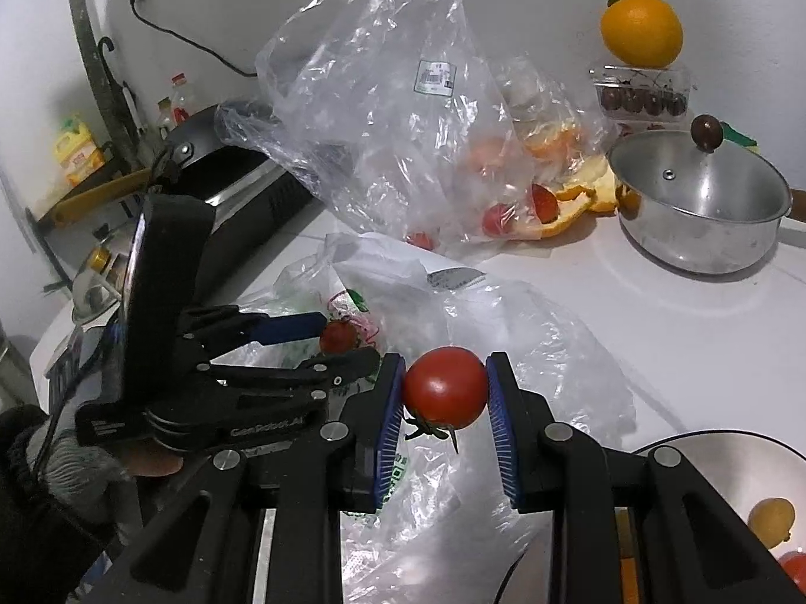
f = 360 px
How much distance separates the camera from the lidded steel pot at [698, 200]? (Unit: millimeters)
That's 267 mm.
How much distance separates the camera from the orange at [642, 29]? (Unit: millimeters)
That's 276 mm.
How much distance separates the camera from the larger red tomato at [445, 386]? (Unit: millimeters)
That's 104 mm.
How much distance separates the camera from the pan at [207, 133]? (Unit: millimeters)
That's 416 mm.
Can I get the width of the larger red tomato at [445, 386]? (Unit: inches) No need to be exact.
Best guess: 1 in.
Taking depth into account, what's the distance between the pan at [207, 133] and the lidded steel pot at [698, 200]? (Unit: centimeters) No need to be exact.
Roughly 60 cm in a straight line.
